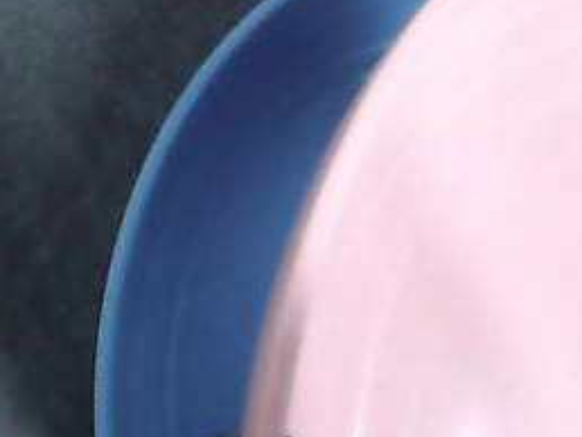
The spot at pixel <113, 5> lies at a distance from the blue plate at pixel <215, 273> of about 6.1 centimetres.
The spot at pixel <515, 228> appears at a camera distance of 16.1 centimetres.
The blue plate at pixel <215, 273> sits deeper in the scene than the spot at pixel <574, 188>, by 3.0 centimetres.
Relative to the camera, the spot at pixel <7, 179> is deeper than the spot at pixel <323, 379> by 6.2 centimetres.
